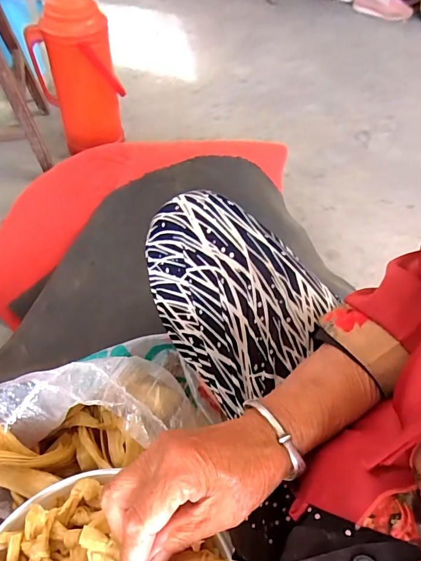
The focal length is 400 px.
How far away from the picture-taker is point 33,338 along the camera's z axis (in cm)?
60.7

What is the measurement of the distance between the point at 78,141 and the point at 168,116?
0.994ft

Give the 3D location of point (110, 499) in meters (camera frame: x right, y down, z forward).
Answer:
(-0.059, 0.131, 0.212)

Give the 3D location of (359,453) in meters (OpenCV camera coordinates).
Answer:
(0.083, 0.098, 0.211)

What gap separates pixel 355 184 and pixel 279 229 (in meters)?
0.418

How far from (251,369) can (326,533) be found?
18.6cm

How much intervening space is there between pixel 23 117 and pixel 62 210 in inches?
13.32

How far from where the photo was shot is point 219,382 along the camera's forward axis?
1.278 ft

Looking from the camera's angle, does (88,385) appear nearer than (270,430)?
No

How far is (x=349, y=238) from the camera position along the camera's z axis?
1.059 m

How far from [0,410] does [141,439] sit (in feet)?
0.686

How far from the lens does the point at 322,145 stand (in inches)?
50.53

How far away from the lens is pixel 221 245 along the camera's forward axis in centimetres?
39.4

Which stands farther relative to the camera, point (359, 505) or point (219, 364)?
point (219, 364)

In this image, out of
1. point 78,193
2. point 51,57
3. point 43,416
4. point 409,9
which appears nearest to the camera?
point 43,416

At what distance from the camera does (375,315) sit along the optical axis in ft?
0.952

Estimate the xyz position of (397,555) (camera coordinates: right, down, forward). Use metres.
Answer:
(0.089, 0.131, 0.170)

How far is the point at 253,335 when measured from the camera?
0.378 metres

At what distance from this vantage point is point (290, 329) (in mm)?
374

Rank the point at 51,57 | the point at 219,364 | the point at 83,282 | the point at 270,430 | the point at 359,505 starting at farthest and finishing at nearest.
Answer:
the point at 51,57
the point at 83,282
the point at 219,364
the point at 270,430
the point at 359,505

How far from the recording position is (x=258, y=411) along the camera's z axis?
262mm

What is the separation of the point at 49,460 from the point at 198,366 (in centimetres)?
26.1

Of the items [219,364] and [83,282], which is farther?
[83,282]
